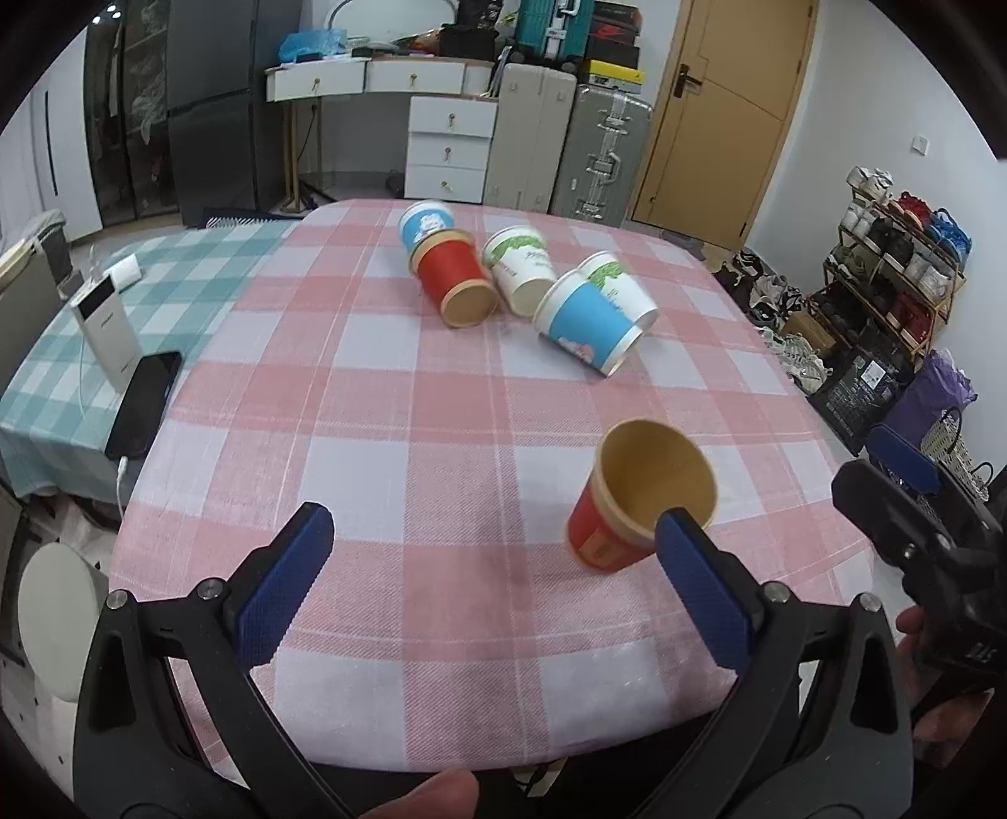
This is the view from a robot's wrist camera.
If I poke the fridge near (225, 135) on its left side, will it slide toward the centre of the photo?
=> Yes
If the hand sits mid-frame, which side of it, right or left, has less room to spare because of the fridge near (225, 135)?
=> Left
